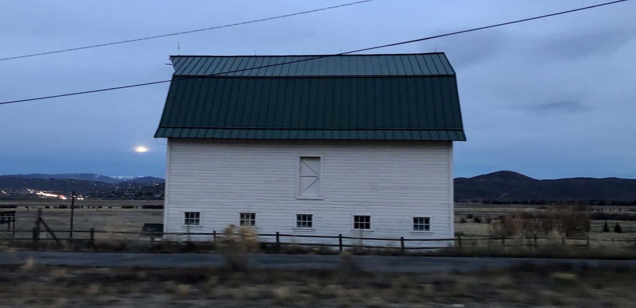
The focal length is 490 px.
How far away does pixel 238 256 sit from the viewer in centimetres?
1191

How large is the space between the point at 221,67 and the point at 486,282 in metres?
18.2

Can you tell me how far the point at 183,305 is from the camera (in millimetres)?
8242

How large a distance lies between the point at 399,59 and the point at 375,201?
27.4 feet

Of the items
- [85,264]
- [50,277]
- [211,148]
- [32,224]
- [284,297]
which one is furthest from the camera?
[32,224]

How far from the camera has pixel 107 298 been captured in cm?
873

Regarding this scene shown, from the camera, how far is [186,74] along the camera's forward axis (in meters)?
23.8

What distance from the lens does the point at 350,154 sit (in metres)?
21.3

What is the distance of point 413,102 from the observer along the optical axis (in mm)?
21922

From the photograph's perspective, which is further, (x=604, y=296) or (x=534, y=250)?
(x=534, y=250)

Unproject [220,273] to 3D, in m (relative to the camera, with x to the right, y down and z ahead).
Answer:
(-2.27, 2.77, 11.38)

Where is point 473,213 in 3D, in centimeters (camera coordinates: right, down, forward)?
(1975, 755, 6256)

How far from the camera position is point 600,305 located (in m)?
8.32

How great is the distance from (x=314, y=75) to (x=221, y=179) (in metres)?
6.49

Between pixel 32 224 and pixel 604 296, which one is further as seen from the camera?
pixel 32 224

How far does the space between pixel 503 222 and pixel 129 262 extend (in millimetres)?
24510

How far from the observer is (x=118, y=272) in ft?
38.4

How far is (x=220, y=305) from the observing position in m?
8.22

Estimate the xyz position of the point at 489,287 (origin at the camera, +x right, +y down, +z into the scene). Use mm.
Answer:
(3448, 2687, 9930)

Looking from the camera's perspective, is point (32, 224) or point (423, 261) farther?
point (32, 224)

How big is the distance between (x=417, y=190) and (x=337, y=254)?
4.99 meters

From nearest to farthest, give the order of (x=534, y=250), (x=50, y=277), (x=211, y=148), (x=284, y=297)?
1. (x=284, y=297)
2. (x=50, y=277)
3. (x=534, y=250)
4. (x=211, y=148)

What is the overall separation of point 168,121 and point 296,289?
1447 centimetres
